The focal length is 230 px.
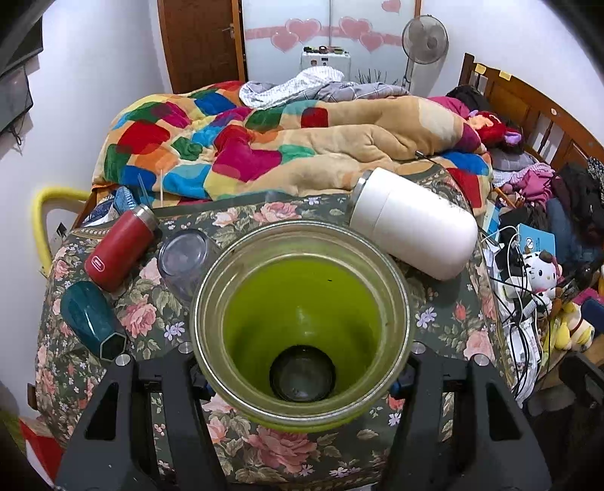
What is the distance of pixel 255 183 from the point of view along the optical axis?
1.534 ft

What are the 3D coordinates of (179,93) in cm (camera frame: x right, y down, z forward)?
(-143.6, -175.1, 200.0)

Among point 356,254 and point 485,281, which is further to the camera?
point 485,281

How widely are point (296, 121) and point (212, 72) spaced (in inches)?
86.35

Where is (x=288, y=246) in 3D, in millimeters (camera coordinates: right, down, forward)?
(-5, 1, 80)

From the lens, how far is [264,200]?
0.444 meters

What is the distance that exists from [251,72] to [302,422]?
217.0cm

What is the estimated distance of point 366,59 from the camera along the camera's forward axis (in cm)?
147.9

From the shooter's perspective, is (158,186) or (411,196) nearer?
(411,196)

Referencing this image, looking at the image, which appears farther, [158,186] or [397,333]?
[158,186]

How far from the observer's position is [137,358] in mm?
193

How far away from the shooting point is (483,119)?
0.658m

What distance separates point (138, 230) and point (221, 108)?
28.54 inches

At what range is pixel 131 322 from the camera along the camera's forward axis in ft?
0.720

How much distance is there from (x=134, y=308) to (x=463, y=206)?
1.902ft

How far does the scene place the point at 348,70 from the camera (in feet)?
4.404

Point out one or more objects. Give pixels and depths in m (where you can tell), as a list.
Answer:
- white flask [411, 223]: 0.206 m
- dark teal cup [92, 321]
- flowered table [433, 313]: 0.221 m
- clear cup [183, 259]
- red flask [119, 247]: 0.230 m
- lime green cup [302, 321]

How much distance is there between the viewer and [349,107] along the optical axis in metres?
0.585
